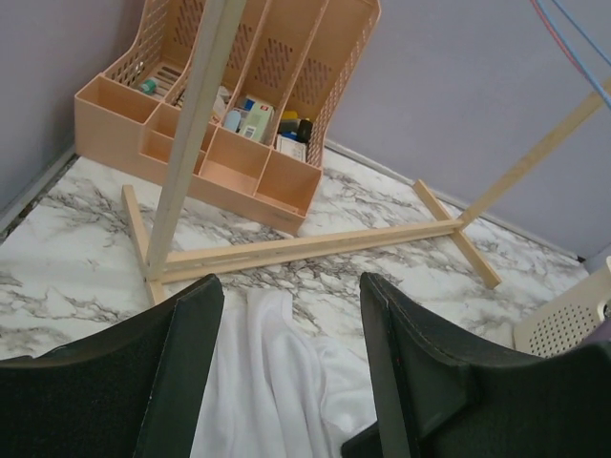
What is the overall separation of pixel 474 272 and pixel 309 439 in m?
0.483

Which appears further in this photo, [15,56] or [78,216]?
[78,216]

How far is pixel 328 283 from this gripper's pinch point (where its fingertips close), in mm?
401

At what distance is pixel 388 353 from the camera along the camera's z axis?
0.101 m

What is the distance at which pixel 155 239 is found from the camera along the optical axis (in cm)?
36.2

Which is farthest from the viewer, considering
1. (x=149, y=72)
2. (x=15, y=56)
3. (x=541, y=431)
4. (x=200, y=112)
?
(x=149, y=72)

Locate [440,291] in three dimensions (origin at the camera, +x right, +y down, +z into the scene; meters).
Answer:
(0.227, 0.099, 0.643)

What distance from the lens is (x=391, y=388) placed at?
0.319 feet

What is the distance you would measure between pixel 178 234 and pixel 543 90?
70.9 cm

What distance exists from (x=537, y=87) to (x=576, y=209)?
36.1 centimetres

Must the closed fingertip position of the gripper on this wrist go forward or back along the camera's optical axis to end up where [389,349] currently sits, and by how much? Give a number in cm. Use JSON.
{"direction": "back", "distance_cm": 5.0}

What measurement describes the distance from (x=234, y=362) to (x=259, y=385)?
0.037 m

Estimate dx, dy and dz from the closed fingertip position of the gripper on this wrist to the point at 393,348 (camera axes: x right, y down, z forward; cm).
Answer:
(2.9, 1.1, -5.5)

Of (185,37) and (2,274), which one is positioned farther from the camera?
(185,37)

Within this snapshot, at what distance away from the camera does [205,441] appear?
0.352 m

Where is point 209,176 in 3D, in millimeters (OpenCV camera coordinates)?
(-145, -85, 547)

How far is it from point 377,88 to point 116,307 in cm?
59.6

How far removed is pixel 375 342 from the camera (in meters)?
0.119

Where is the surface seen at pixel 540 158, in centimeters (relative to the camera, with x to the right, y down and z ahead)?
(38.9, -12.6, 62.2)

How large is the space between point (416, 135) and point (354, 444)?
2.100 feet

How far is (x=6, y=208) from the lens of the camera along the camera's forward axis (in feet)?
1.402

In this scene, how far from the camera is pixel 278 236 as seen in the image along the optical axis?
56.3cm

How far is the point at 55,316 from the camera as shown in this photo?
365 mm

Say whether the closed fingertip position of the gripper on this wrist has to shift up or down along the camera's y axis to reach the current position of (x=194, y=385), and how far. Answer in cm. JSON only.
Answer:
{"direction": "down", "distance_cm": 2.7}

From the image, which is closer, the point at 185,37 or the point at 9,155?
the point at 9,155

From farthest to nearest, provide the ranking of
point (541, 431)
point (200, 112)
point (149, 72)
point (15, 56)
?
point (149, 72) > point (15, 56) > point (200, 112) > point (541, 431)

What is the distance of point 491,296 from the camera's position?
69.6 centimetres
